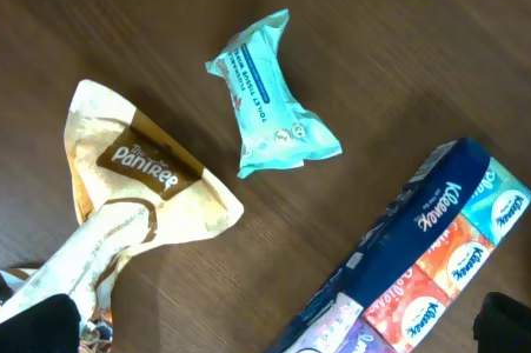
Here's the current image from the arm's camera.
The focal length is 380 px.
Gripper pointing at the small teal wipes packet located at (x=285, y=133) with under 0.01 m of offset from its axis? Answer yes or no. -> no
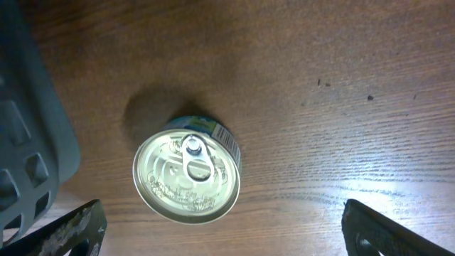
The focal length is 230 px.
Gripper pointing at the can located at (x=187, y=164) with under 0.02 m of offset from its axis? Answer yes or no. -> no
